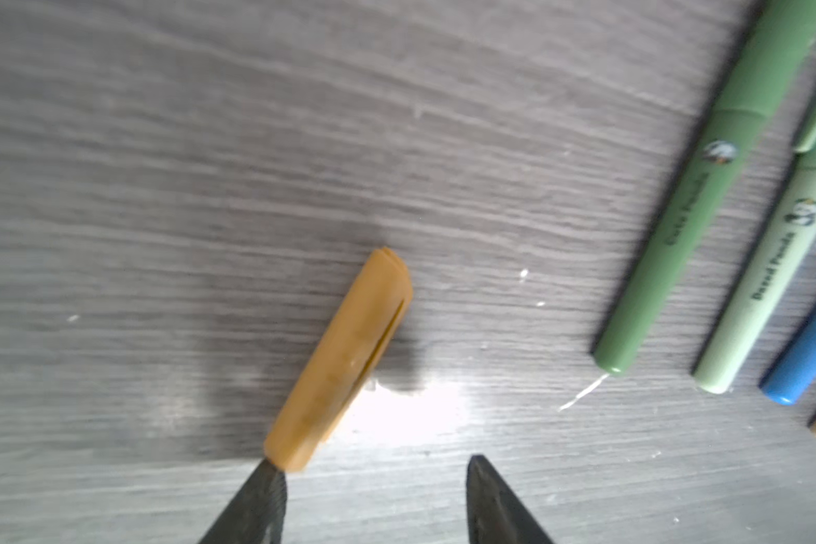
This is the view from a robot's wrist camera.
1. In the image seen by the wrist camera, must the arm shift upward or downward to aim at the pale green pen?
up
